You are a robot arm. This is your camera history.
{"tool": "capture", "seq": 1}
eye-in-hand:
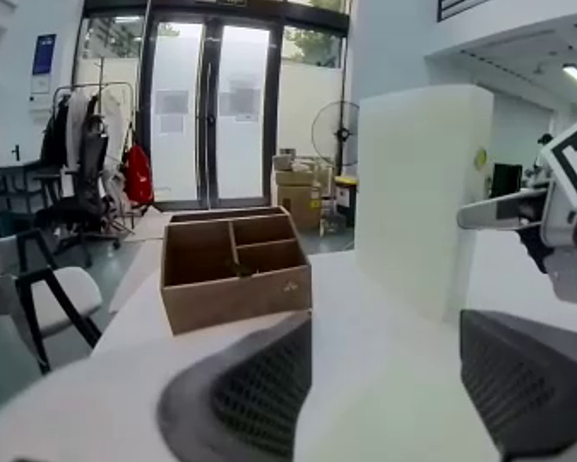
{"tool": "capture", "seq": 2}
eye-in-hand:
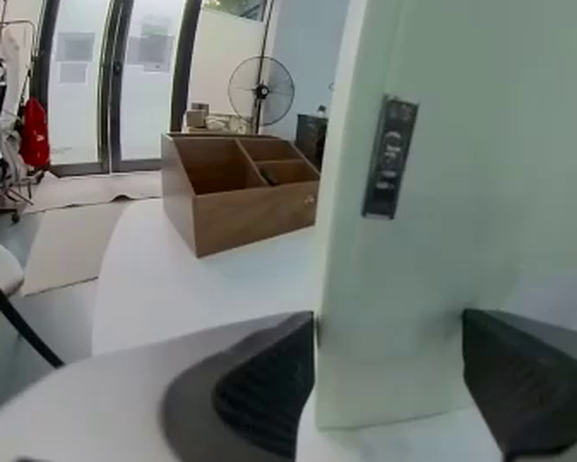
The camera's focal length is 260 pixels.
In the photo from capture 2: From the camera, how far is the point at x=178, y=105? 284 cm
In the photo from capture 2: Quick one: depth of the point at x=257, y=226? 34 cm
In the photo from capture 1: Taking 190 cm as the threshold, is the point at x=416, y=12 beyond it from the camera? yes
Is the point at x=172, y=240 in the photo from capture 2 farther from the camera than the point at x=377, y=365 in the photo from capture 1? yes
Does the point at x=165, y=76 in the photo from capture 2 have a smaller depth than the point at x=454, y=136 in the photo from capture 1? no
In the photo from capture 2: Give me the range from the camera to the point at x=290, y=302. 25 cm
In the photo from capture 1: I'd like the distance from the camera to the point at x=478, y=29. 180 cm
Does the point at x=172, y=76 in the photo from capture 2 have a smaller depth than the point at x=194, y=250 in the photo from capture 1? no
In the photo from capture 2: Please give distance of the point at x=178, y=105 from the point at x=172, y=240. 308 cm
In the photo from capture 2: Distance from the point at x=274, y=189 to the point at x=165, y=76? 314 cm
